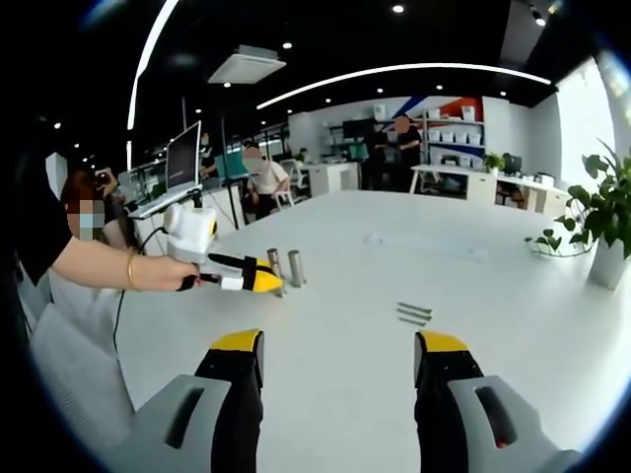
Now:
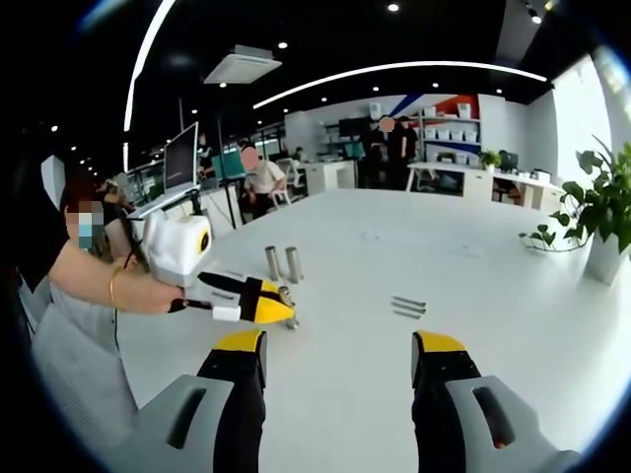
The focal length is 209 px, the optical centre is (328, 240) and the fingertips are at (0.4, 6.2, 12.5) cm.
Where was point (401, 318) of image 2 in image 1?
[406, 325]
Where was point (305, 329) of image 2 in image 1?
[305, 330]
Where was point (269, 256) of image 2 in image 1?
[271, 259]
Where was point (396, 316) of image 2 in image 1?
[401, 323]
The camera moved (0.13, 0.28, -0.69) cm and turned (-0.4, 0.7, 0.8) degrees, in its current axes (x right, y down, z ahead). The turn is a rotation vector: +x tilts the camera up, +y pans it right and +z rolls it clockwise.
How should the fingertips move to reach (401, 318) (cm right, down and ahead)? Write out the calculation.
In image 1: (406, 325)
Lens distortion: too large to triangulate
Estimated depth ~ 26.4 cm
Right of the camera ~ 10.3 cm
Down from the camera ~ 10.9 cm
Offset = (right, down, depth) - fingertips = (10.3, 10.9, 26.4) - (0.4, 6.2, 12.5) = (9.9, 4.7, 13.9) cm
If I closed now, would that point be between the fingertips? no
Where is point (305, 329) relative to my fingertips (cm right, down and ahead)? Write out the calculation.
In image 1: (305, 330)
Lens distortion: small
Corrected for the turn = (305, 330) rotated by (0.4, -0.7, -0.8) degrees = (304, 329)
Shift in x = 304 - 305 = -1 px, too small to triangulate
Estimated depth ~ 26.6 cm
Right of the camera ~ -3.1 cm
Down from the camera ~ 12.2 cm
Offset = (right, down, depth) - fingertips = (-3.1, 12.2, 26.6) - (0.4, 6.2, 12.5) = (-3.5, 6.0, 14.1) cm
If I closed now, would that point be between the fingertips? no
